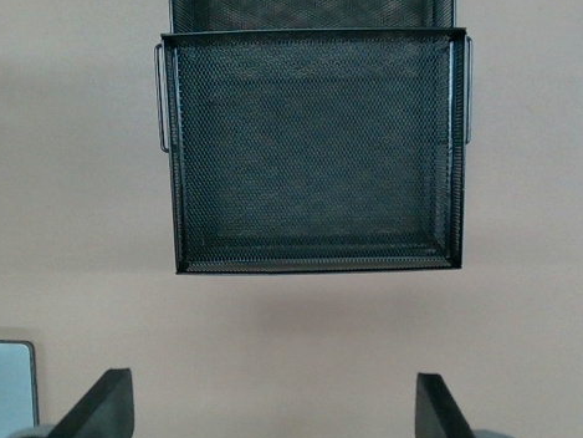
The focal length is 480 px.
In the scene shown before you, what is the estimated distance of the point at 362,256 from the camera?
17.05 inches

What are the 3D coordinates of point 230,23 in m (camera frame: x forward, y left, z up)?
(0.526, 0.067, 0.216)

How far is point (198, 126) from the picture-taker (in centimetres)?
43.7

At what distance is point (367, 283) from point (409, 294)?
52 millimetres

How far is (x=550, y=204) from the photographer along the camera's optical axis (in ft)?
1.79

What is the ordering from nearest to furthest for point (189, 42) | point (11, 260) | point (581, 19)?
point (189, 42) → point (581, 19) → point (11, 260)

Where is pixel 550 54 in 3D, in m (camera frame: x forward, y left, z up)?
(0.521, -0.290, 0.185)

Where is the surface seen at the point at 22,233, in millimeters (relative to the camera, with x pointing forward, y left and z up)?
(575, 315, -17)

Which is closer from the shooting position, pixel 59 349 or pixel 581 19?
pixel 581 19

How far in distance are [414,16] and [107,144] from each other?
37.4cm

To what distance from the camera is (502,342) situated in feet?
1.88

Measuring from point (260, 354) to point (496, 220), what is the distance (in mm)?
322

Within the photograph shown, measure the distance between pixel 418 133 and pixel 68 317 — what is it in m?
0.47

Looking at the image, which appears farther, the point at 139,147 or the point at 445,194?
the point at 139,147

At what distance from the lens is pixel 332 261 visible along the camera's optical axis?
1.401 ft

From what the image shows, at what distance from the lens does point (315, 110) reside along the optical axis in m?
0.53

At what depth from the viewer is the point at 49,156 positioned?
56.0 centimetres

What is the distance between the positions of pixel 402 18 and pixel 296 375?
43.2cm

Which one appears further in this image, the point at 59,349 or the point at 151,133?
the point at 59,349

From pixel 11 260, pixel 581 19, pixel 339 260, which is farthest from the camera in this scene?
pixel 11 260

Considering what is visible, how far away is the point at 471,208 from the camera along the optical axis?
552mm

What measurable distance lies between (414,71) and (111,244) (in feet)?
1.31

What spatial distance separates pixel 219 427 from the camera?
603 mm
